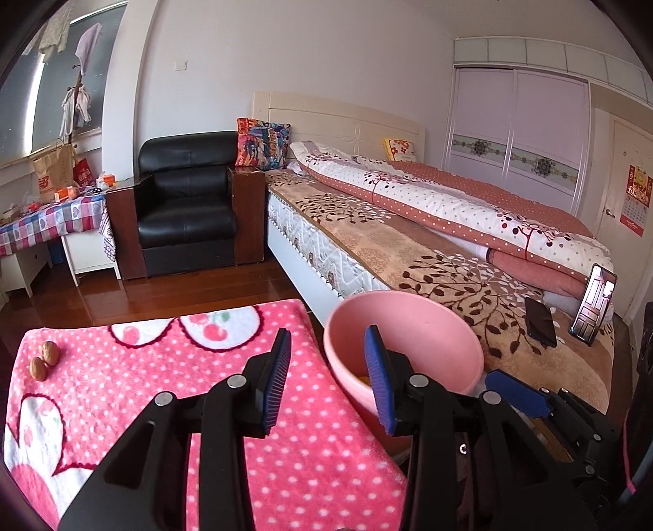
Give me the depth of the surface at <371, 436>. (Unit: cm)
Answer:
Approx. 20.8 cm.
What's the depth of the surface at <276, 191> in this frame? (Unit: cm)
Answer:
Approx. 117.7 cm.
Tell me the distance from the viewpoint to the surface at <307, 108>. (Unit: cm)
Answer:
Approx. 166.1 cm.
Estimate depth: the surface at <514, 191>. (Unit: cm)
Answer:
Approx. 196.6 cm.
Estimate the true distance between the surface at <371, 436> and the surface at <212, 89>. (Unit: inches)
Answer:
Approx. 81.9 in.
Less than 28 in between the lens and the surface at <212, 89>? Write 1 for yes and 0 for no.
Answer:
0
